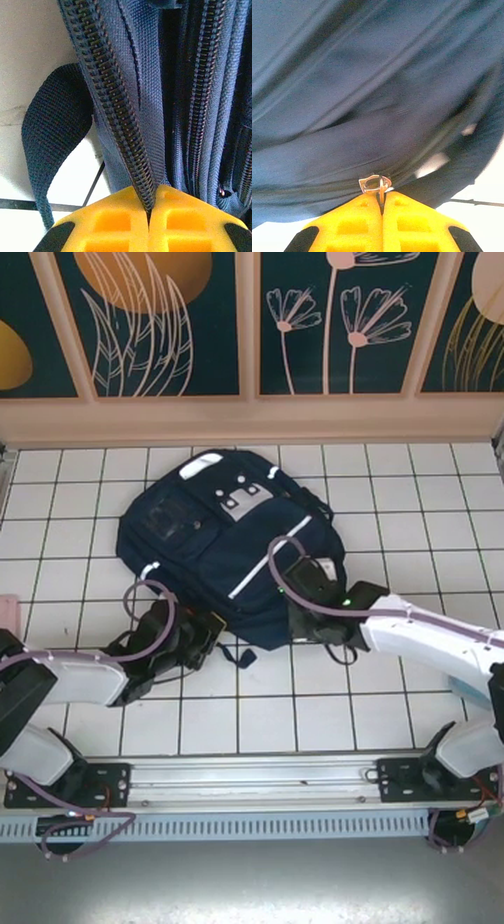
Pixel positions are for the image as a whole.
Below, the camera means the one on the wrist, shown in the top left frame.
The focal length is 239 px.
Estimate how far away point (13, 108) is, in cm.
8.2
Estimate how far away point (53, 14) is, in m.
0.085
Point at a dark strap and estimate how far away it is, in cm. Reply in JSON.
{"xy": [54, 120], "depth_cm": 8.1}
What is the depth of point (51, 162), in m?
0.082
